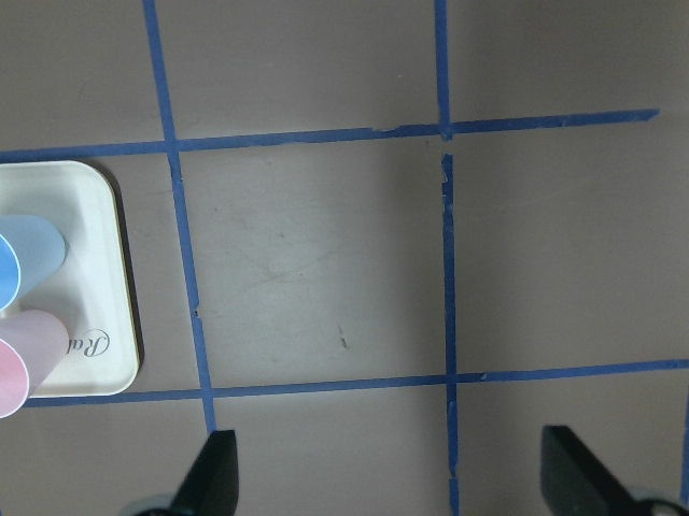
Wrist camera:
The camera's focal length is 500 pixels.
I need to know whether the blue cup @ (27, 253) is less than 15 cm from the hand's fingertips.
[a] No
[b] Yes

a

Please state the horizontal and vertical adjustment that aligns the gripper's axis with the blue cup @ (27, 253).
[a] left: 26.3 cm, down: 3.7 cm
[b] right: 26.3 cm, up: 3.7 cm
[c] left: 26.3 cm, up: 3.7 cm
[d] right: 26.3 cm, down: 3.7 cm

c

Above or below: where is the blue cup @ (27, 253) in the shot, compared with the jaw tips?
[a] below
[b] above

b

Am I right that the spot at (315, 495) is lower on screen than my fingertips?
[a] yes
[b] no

a

